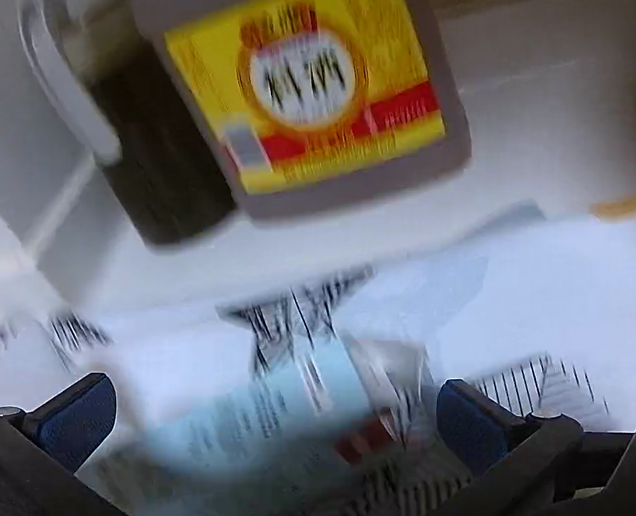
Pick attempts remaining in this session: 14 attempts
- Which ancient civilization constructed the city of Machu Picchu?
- The Inca civilization
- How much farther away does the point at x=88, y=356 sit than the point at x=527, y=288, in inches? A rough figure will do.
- 3 in.
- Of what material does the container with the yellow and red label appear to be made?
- Plastic
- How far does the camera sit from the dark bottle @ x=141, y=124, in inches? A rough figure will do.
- 11 in.
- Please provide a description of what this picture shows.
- Two dark gripper fingers with blue pads are positioned around a clear package with a pale blue label on a white, star-patterned surface, with two containers of dark liquid standing behind it.
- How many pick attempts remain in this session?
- 14 attempts
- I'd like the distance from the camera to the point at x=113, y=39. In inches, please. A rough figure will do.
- 10 in.
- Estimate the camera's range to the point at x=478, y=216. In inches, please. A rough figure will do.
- 10 in.
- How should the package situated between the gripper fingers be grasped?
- Gently, without crushing it
